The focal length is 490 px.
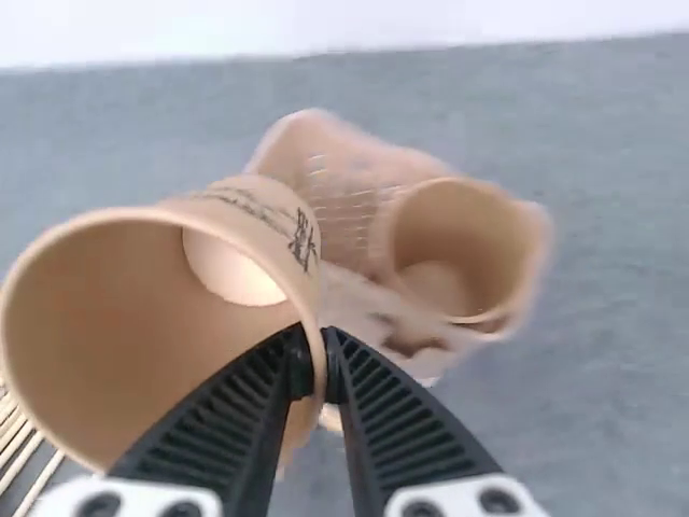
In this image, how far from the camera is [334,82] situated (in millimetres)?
466

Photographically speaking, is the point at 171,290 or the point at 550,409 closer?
the point at 171,290

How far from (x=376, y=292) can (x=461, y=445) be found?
147 mm

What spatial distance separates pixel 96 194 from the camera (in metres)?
0.412

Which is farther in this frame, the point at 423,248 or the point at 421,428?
the point at 423,248

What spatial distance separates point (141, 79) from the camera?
462 mm

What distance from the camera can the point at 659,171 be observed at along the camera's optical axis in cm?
43.3

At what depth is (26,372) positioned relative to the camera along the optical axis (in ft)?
0.413

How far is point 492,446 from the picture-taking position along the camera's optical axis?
13.31 inches

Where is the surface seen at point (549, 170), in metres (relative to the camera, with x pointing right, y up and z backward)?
(0.184, 0.073, -0.430)

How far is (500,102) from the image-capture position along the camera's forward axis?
46.0 cm

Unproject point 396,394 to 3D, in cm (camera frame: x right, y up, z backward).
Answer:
(1.2, -3.0, -10.4)

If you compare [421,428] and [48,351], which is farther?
[48,351]

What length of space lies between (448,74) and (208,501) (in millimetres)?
467

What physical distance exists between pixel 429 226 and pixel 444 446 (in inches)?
8.26

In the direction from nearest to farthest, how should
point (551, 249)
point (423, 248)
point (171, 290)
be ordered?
point (171, 290)
point (423, 248)
point (551, 249)

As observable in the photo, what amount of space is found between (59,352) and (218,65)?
39.5 centimetres

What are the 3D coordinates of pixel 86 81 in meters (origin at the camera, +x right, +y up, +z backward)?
(-0.236, 0.161, -0.459)

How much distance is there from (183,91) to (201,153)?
73 millimetres

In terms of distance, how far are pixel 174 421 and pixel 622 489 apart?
1.145 feet

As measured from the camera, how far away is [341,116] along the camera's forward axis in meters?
0.450

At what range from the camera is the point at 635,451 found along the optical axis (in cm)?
33.9

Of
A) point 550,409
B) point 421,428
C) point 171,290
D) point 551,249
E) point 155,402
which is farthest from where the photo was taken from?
point 551,249
